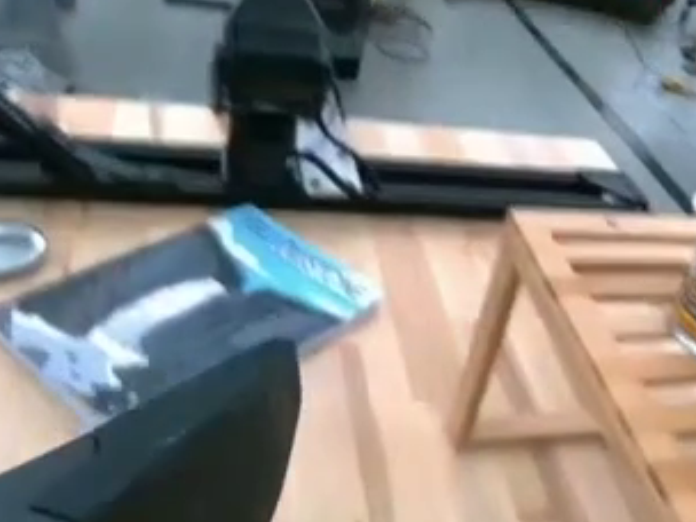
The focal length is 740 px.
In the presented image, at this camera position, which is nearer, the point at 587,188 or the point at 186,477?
the point at 186,477

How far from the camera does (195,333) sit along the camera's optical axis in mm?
510

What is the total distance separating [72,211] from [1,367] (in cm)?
16.4

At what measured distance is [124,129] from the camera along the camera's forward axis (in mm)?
707

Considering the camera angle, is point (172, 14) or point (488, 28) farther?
point (488, 28)

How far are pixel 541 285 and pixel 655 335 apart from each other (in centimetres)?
5.9

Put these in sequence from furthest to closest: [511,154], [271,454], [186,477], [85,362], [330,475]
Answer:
[511,154] → [85,362] → [330,475] → [271,454] → [186,477]

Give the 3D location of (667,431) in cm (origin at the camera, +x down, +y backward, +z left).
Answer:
(6.4, -26.3, -12.0)

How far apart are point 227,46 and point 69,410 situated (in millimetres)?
270

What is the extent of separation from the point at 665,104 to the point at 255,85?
2889mm

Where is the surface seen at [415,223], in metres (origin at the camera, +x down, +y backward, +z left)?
(-0.034, -0.665, -0.063)

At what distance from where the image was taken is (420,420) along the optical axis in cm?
47.9

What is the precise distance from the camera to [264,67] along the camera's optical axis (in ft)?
1.84

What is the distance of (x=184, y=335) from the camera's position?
506 millimetres

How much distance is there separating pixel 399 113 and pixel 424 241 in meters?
1.96

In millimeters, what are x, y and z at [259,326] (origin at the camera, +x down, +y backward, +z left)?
(44, -523, 57)

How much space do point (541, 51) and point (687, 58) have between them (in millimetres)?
925

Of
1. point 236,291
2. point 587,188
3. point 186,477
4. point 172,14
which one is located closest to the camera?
point 186,477

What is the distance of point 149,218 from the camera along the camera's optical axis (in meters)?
0.62

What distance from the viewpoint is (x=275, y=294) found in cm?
55.2

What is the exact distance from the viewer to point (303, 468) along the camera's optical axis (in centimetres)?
44.2

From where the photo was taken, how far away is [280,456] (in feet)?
0.33

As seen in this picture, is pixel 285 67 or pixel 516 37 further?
pixel 516 37
